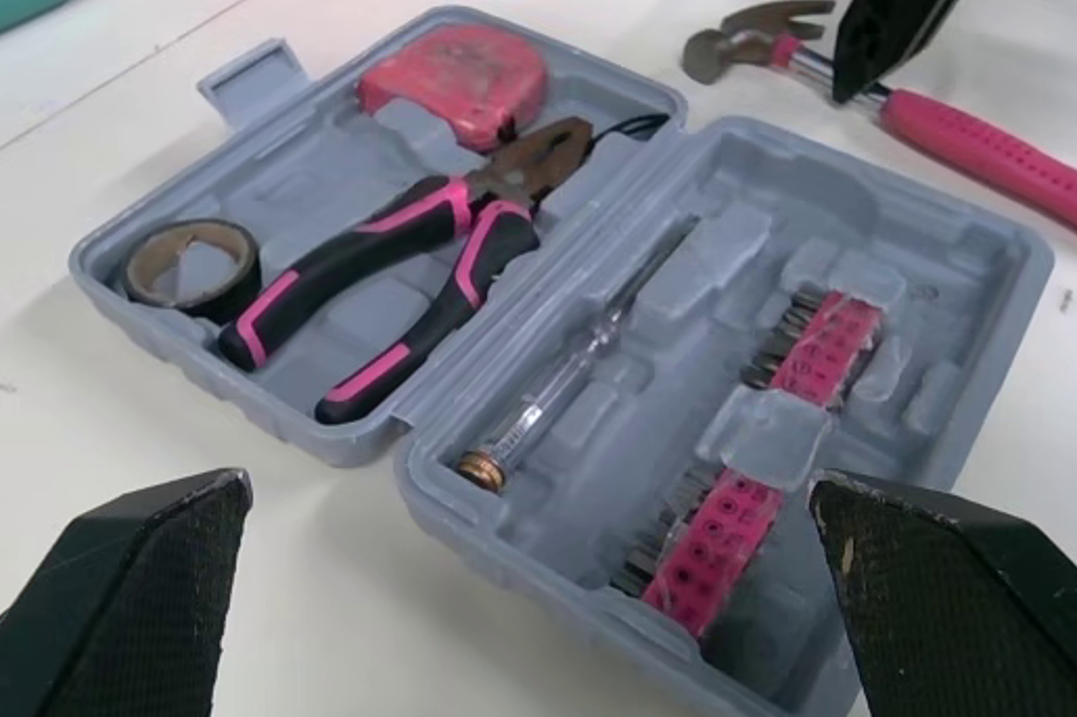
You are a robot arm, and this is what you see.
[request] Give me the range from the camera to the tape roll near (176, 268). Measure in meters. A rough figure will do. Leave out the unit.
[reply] 0.26
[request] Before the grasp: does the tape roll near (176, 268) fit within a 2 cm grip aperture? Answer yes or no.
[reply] No.
